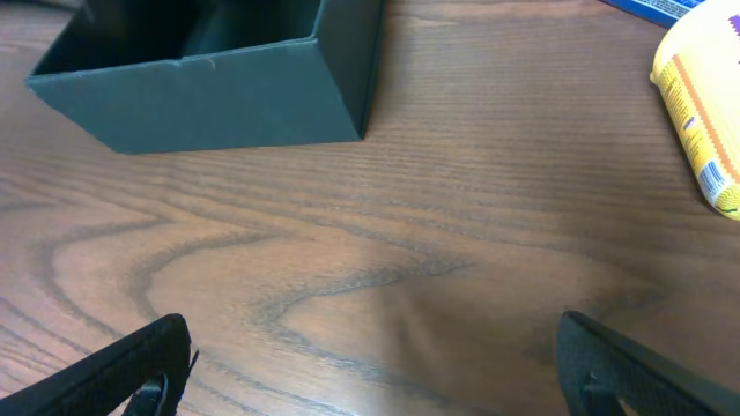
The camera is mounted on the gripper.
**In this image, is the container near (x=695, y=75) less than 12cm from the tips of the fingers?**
No

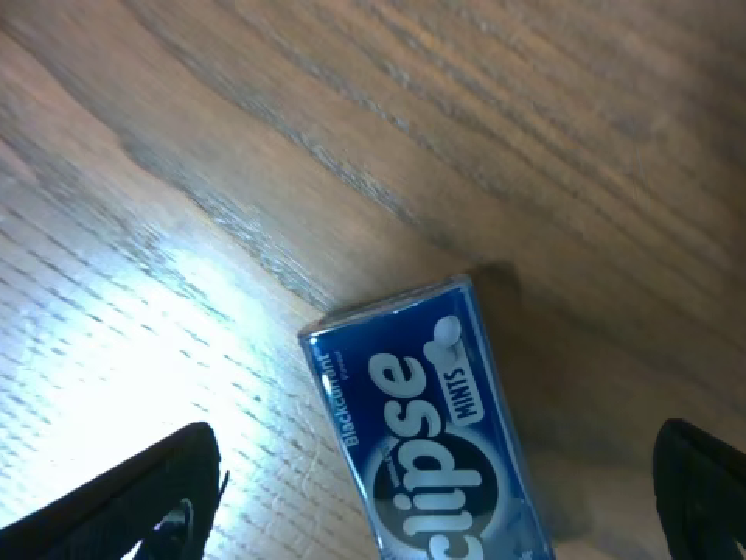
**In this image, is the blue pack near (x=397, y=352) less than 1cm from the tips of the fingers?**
No

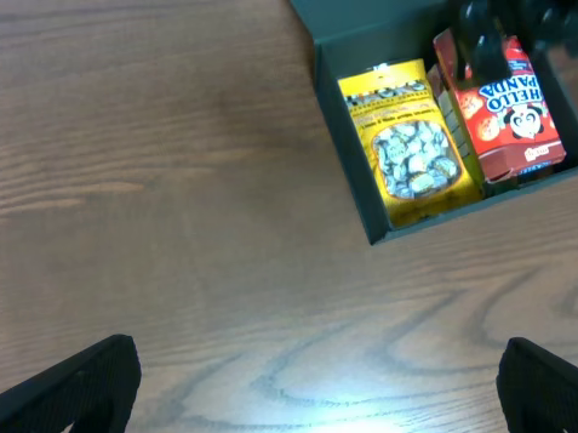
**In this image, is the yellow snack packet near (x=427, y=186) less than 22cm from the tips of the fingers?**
No

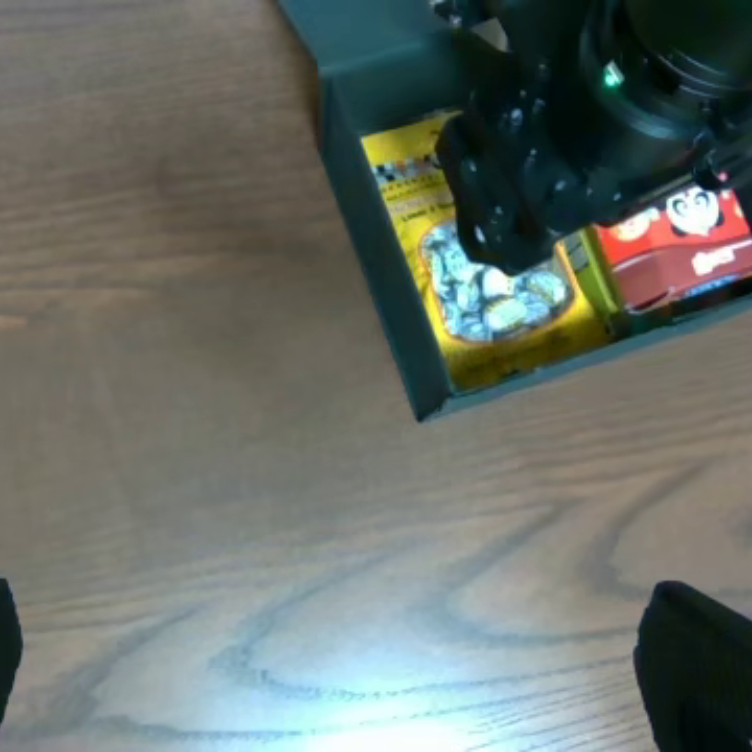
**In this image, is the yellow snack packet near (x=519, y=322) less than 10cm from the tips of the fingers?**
No

